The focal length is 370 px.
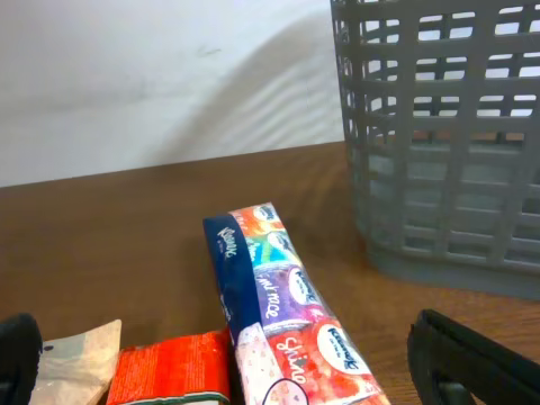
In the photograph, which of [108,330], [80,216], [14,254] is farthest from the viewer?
[80,216]

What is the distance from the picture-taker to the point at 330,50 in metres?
0.554

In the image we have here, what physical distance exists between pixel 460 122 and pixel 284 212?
25.5 centimetres

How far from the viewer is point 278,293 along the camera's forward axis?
0.842 feet

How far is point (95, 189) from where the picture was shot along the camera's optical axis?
57.1 centimetres

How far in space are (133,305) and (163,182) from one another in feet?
0.864

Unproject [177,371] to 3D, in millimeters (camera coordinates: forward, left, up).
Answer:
(234, 61, -111)

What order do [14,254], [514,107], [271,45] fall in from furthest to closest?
1. [271,45]
2. [14,254]
3. [514,107]

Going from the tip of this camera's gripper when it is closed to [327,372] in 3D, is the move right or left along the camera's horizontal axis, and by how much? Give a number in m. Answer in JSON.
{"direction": "right", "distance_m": 0.041}

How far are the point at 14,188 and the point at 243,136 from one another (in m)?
0.422

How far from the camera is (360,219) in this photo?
339 millimetres

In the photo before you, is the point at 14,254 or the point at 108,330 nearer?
the point at 108,330

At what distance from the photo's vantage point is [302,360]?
0.690ft

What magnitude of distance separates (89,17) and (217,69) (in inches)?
7.69

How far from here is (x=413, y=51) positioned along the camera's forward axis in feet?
0.707

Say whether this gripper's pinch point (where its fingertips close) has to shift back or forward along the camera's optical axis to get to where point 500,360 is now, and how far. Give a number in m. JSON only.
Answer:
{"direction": "back", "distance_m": 0.020}

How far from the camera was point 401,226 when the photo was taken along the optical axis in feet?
0.965

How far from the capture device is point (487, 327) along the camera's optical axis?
0.954 ft

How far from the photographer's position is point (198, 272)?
37.3cm

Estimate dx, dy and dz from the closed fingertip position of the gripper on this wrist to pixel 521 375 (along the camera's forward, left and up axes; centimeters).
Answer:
(-2.5, -5.5, 0.3)

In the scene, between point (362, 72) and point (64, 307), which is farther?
point (64, 307)

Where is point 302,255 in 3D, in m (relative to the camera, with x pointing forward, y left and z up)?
(0.383, -0.032, -0.055)

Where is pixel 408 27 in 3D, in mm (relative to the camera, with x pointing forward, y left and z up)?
(211, -77, 97)

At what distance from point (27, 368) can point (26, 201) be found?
58.6 centimetres

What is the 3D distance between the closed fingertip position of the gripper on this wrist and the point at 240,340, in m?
0.148

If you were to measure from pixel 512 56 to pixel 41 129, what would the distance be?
62.9 cm
